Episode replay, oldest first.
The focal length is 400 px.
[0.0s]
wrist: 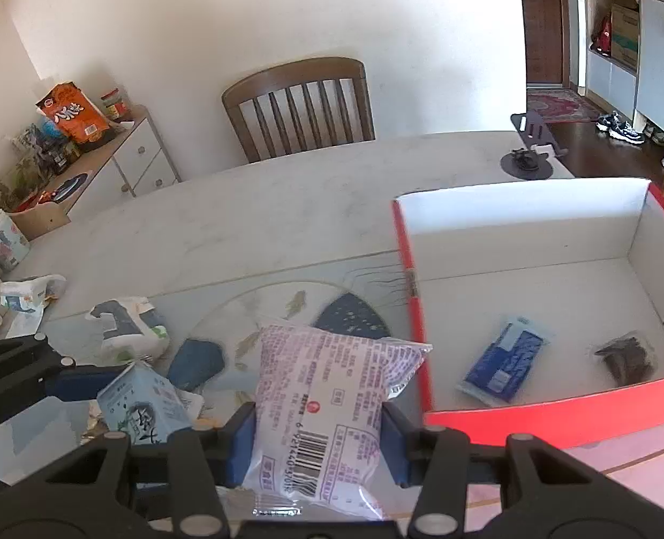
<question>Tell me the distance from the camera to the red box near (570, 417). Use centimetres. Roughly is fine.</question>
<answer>21 cm</answer>
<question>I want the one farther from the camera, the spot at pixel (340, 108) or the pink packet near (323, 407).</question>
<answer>the spot at pixel (340, 108)</answer>
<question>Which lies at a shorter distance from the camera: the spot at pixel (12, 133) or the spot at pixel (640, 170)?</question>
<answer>the spot at pixel (12, 133)</answer>
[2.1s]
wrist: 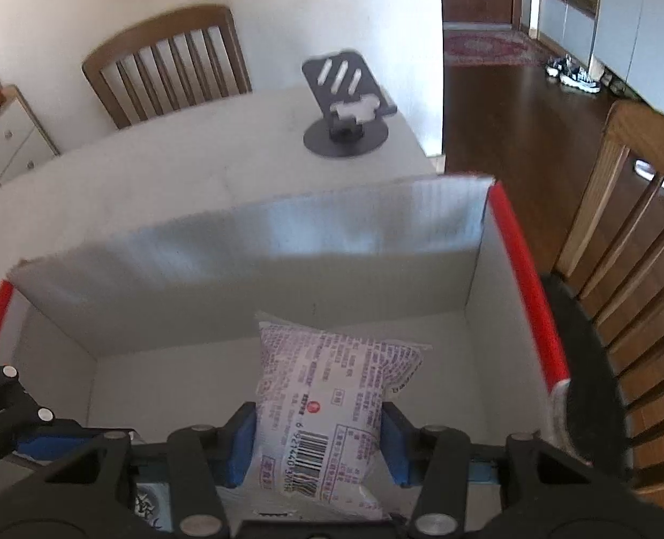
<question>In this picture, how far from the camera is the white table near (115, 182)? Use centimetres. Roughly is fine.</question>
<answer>41 cm</answer>
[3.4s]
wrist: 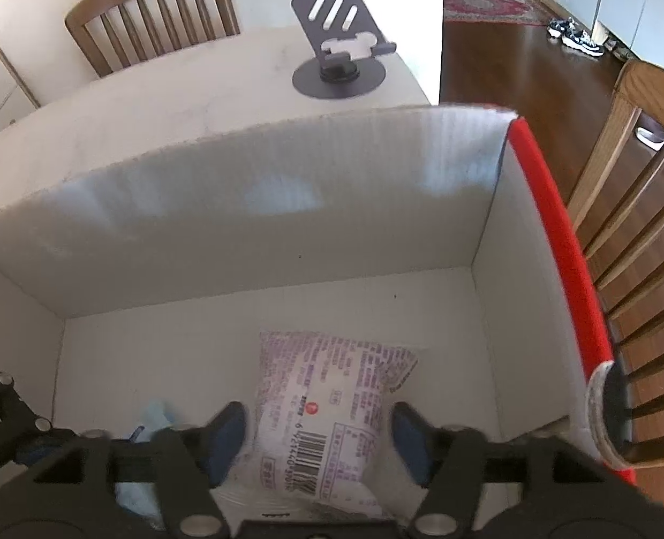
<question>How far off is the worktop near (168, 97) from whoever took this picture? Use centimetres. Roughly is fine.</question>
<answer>36 cm</answer>
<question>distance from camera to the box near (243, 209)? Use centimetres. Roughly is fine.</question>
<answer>17 cm</answer>
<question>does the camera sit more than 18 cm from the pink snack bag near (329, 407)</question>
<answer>no</answer>
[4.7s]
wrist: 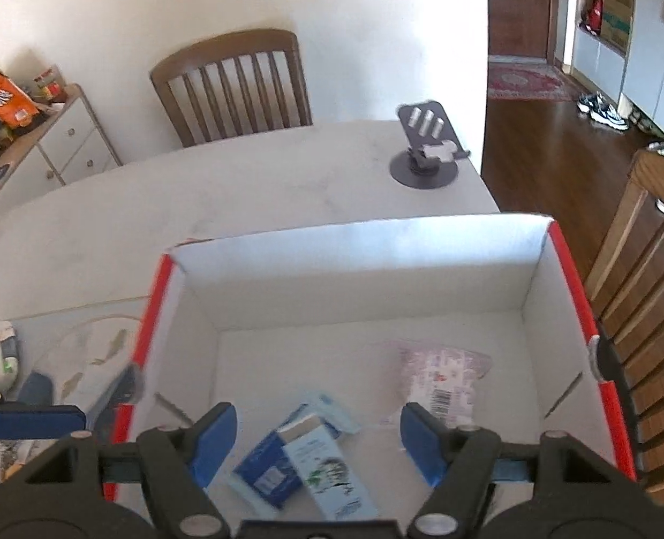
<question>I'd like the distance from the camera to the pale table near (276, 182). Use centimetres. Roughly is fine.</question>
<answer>49 cm</answer>
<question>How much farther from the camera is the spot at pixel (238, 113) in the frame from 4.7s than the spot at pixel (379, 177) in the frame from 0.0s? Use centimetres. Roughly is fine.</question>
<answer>60 cm</answer>
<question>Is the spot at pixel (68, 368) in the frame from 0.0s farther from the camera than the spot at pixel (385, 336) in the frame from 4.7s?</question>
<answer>no</answer>
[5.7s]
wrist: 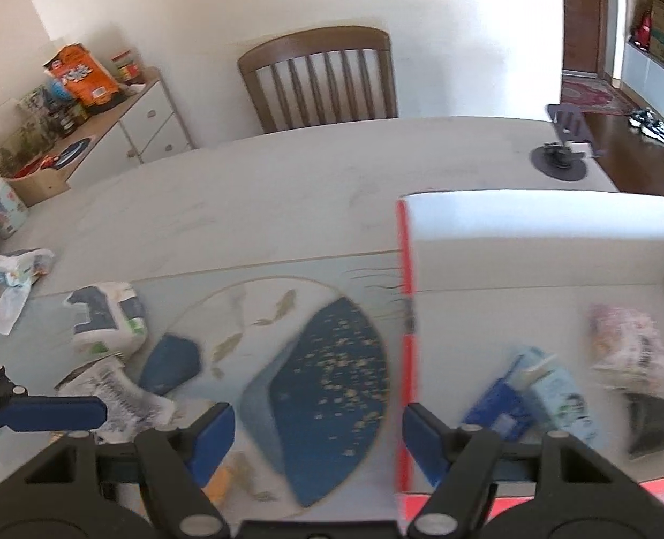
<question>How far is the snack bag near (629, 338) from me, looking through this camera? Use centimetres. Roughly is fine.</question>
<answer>23 cm</answer>
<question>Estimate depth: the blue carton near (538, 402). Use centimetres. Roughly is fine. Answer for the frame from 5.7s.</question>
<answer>23 cm</answer>
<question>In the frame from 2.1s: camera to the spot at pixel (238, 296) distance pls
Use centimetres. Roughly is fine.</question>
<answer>22 cm</answer>
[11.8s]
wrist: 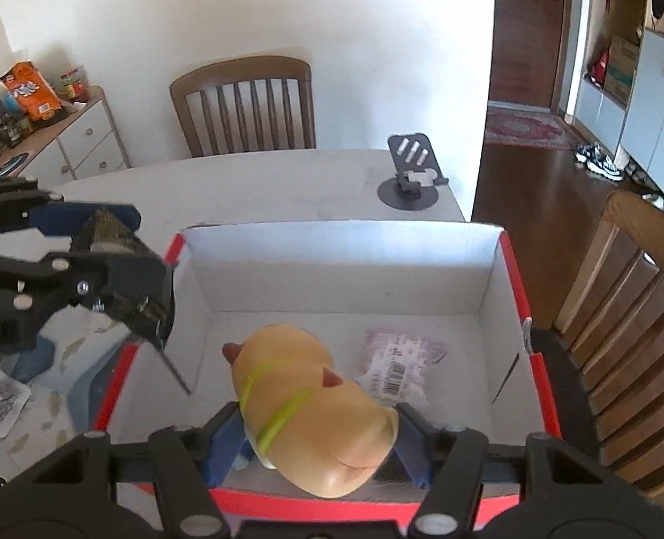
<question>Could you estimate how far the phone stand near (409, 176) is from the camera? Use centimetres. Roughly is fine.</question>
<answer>48 cm</answer>
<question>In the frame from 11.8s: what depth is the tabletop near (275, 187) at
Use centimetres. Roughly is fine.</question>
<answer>57 cm</answer>
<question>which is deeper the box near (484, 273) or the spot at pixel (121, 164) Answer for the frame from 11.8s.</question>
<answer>the spot at pixel (121, 164)</answer>
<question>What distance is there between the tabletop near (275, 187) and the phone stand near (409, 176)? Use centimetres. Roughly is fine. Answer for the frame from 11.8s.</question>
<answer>20 cm</answer>
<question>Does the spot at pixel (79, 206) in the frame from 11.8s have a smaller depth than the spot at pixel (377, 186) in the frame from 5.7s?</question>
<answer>yes</answer>
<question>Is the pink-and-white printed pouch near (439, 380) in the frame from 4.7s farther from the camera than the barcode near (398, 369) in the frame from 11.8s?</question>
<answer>no</answer>
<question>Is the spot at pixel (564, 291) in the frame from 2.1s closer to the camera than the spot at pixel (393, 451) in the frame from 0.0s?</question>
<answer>no</answer>
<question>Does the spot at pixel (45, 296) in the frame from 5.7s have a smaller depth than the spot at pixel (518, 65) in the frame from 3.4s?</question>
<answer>yes</answer>
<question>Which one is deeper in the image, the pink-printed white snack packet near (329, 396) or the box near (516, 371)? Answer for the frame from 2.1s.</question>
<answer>the box</answer>
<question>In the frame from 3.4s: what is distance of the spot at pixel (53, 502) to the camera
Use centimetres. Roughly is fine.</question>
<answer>5 cm</answer>
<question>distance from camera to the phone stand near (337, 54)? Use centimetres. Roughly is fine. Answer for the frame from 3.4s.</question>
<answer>26 cm</answer>
